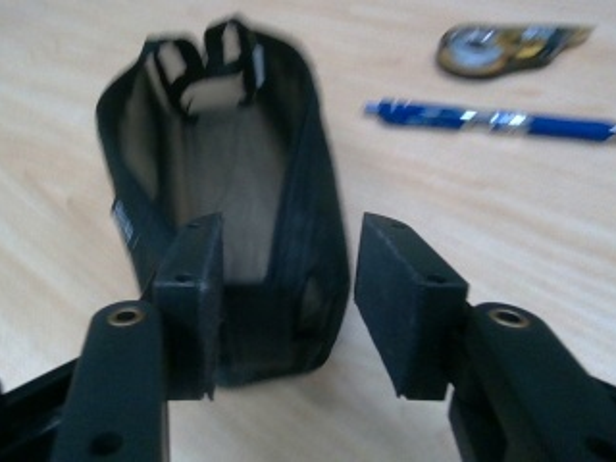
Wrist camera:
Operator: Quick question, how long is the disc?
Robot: around 0.08 meters
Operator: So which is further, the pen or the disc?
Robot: the disc
